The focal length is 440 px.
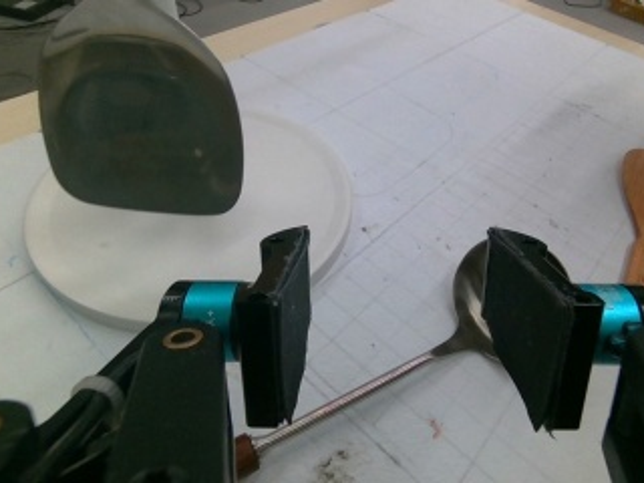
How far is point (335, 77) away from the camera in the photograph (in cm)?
43.7

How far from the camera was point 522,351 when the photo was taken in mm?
83

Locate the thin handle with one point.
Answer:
(373,387)

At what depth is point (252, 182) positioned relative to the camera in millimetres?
313

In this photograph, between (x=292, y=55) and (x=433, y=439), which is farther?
(x=292, y=55)

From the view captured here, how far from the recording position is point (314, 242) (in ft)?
0.915

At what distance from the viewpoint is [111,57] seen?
0.590 ft

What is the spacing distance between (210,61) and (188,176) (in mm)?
53

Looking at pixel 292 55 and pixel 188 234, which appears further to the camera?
pixel 292 55

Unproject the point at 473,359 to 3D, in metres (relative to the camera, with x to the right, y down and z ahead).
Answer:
(0.086, 0.067, 0.241)

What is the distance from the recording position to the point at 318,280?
0.272 m

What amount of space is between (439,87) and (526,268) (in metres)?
0.399

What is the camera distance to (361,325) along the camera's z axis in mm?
254

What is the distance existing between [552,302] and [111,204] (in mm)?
210

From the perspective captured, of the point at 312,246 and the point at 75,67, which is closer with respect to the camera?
the point at 75,67

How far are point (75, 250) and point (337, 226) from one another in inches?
6.17

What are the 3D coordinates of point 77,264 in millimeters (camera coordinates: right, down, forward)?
(-139, 13, 259)

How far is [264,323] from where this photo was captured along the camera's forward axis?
0.075 meters
